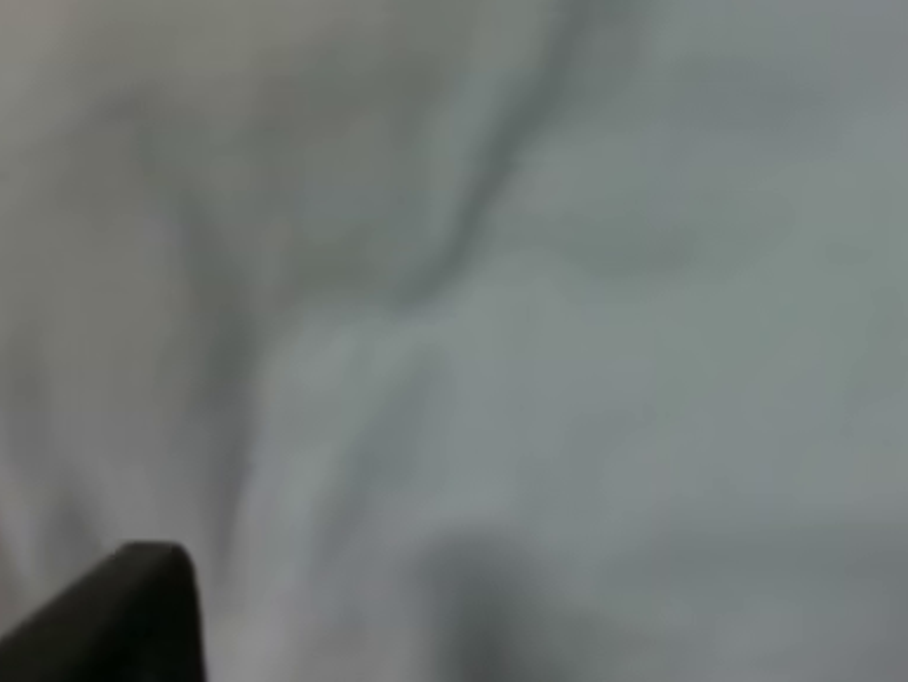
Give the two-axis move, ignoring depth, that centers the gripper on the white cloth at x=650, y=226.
left by 0 millimeters, up by 11 millimeters
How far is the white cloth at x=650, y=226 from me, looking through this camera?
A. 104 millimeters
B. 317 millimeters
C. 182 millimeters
C. 182 millimeters
